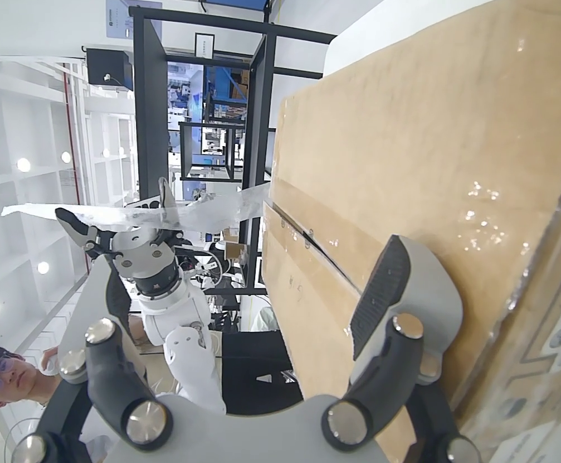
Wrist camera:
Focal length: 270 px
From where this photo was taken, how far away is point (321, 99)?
20.1 cm
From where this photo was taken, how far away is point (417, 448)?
7.0 cm
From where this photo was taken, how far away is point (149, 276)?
33.5 cm
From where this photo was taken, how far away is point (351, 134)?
16.0 cm
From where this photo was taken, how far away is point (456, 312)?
8.1 cm
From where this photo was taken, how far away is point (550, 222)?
6.7 cm
